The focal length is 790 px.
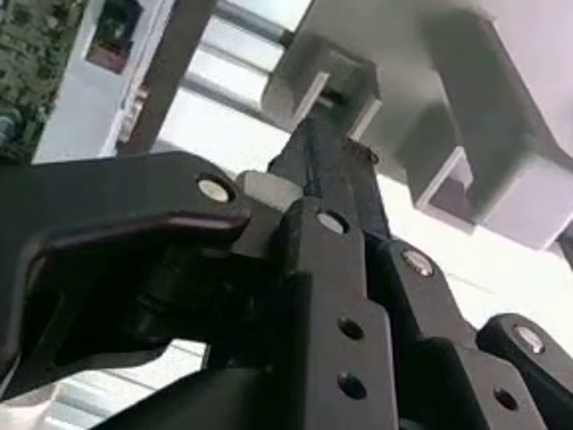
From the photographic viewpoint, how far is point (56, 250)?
0.087 meters

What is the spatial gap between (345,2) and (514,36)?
0.078 meters

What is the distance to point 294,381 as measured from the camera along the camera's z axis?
8.0 cm

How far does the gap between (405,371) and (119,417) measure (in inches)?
1.74

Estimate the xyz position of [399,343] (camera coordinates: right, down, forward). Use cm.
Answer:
(1.6, 1.8, 10.9)

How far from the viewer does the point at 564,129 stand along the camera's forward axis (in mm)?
379

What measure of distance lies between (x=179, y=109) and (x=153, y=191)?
0.287 m

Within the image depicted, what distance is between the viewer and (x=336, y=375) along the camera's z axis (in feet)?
0.273

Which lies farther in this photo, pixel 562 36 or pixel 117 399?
pixel 117 399

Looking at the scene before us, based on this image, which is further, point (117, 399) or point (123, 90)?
point (117, 399)

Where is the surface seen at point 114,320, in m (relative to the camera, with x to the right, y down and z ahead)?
(-0.023, 0.014, 0.106)

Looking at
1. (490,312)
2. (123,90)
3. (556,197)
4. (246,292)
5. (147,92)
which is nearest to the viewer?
(246,292)

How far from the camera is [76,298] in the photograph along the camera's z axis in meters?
0.098

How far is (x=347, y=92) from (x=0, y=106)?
0.163m

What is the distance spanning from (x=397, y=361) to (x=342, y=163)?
0.169 ft

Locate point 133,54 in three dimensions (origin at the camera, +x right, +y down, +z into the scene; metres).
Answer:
(-0.038, -0.040, 0.193)

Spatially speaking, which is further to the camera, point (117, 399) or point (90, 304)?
point (117, 399)

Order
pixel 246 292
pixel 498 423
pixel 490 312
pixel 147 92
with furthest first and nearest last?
pixel 490 312 > pixel 147 92 > pixel 246 292 > pixel 498 423

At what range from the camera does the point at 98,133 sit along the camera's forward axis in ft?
0.670

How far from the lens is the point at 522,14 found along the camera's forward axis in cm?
35.0

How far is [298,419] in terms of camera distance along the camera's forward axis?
0.074 m

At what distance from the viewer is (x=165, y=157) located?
11.3cm

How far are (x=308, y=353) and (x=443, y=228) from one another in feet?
1.126
